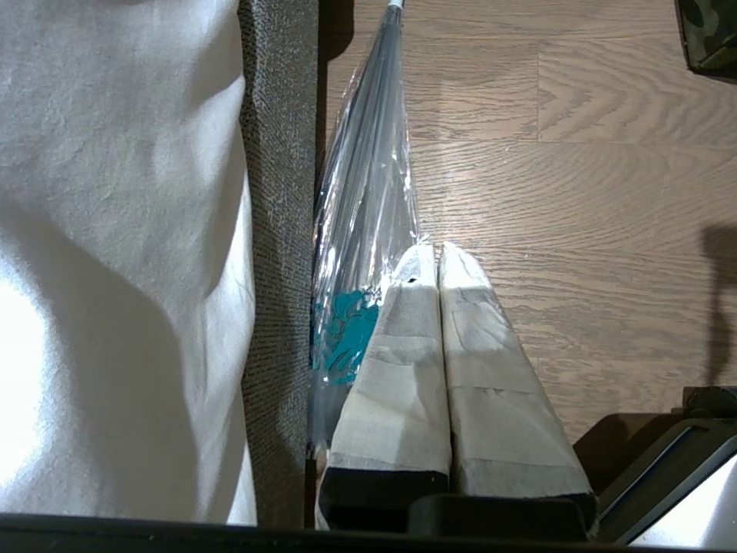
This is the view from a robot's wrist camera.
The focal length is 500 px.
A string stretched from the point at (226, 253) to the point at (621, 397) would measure 50.4 cm.
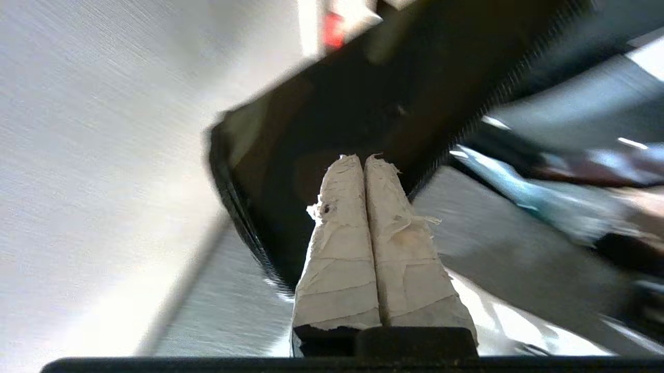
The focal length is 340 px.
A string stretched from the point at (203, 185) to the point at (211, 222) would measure 14.9 cm.
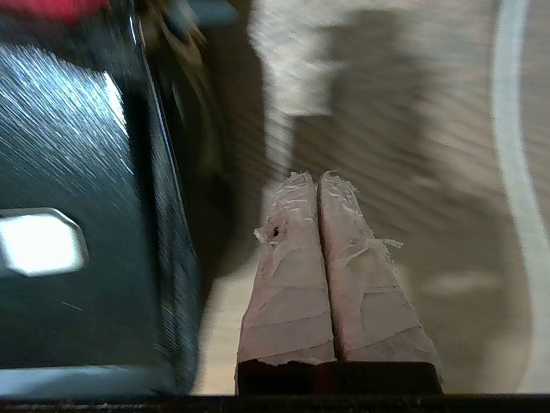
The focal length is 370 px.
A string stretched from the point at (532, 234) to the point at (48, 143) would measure 35.5 cm.
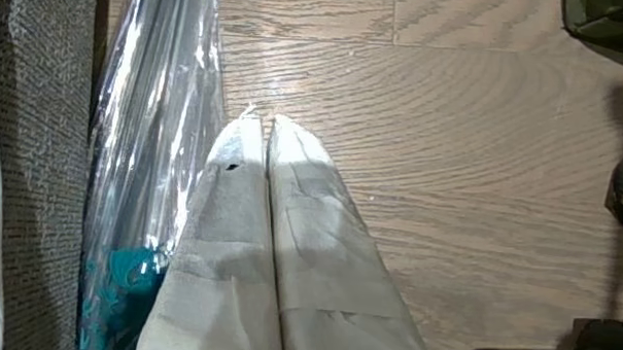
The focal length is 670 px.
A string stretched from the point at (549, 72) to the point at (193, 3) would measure 32.5 cm.
